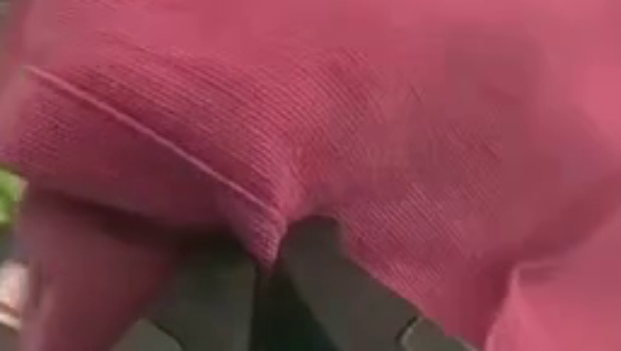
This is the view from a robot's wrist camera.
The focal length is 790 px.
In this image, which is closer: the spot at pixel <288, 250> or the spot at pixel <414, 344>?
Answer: The spot at pixel <414, 344>.
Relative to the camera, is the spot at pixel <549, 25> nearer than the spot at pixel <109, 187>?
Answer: Nope.
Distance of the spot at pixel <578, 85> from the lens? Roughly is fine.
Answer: 13 centimeters.
